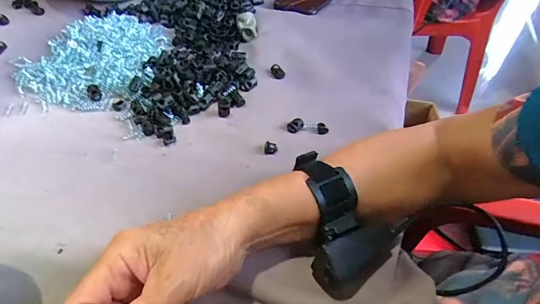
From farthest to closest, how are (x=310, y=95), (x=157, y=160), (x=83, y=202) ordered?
(x=310, y=95)
(x=157, y=160)
(x=83, y=202)

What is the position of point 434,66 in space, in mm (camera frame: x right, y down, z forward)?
(652, -339, 1488)

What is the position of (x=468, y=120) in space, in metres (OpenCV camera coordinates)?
(0.174, -0.028, 0.331)

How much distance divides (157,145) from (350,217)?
22.4 centimetres

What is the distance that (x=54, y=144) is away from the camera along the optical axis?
1.367ft

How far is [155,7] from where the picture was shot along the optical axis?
59.1 cm

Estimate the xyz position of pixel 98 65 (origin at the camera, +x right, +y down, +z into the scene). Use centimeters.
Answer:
(-22.4, -11.3, 49.0)

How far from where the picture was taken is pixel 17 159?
401mm

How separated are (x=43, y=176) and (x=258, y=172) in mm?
220

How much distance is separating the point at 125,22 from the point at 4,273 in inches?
14.94

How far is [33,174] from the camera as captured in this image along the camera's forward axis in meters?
0.39

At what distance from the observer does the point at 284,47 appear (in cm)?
52.1

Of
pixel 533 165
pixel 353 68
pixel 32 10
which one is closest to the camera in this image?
pixel 533 165

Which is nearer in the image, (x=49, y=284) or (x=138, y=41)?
(x=49, y=284)

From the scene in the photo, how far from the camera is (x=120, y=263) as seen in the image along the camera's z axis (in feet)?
0.76

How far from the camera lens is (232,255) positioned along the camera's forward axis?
25.1cm

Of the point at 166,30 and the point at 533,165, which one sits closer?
the point at 533,165

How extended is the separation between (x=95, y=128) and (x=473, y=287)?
0.43 metres

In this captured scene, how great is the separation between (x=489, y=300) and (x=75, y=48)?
0.56 m

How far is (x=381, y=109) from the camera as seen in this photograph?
1.542ft

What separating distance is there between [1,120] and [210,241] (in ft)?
1.17

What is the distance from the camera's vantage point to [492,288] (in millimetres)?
327
